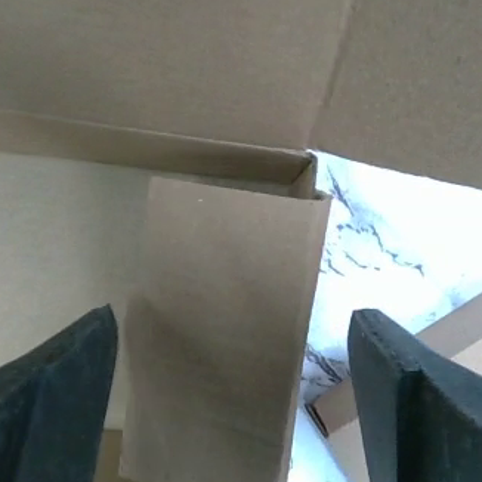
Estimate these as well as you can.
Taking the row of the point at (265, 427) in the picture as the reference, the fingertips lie above it.
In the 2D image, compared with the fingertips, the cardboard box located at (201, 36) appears higher.
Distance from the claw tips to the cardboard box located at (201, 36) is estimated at 3 in.
